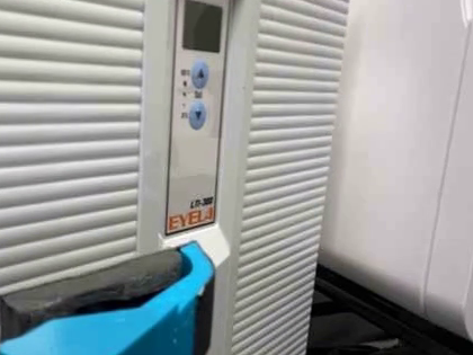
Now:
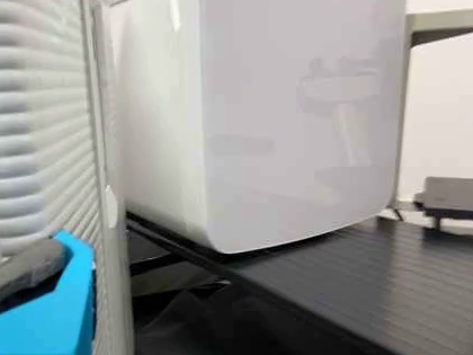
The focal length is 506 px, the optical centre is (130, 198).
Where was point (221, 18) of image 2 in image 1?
out of view
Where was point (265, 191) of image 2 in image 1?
out of view
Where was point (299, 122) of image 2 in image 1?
out of view
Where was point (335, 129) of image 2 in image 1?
out of view
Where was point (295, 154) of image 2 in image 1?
out of view
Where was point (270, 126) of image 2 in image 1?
out of view
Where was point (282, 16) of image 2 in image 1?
out of view
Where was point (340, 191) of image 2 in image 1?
out of view
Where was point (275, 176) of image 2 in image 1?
out of view
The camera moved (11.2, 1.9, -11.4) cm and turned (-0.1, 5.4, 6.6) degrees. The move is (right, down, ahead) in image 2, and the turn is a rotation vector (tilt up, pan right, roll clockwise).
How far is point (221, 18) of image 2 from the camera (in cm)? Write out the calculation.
Same point in image 1: out of view, so can't triangulate
Depth by eye ~ 40.3 cm
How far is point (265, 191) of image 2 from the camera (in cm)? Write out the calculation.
Same point in image 1: out of view, so can't triangulate
Depth by eye ~ 45.3 cm
